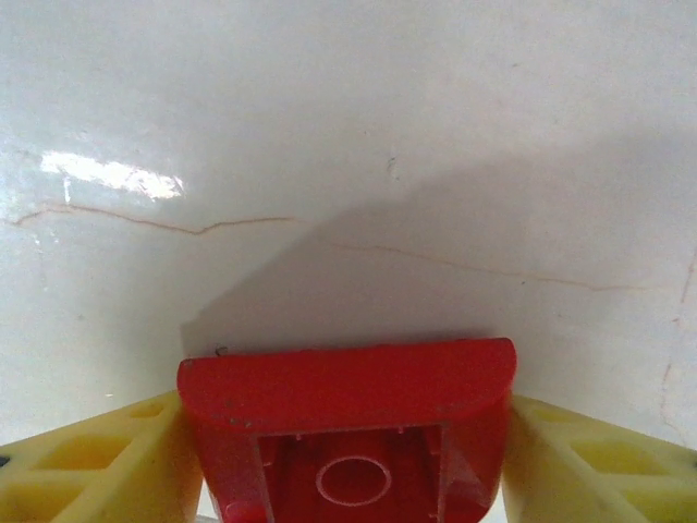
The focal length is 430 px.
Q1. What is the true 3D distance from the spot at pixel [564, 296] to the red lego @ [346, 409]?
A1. 4.8 centimetres.

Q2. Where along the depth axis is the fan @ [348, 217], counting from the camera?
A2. Not found.

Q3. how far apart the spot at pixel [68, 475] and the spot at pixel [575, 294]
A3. 9.1 centimetres.

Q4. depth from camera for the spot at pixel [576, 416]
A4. 7.9 centimetres.

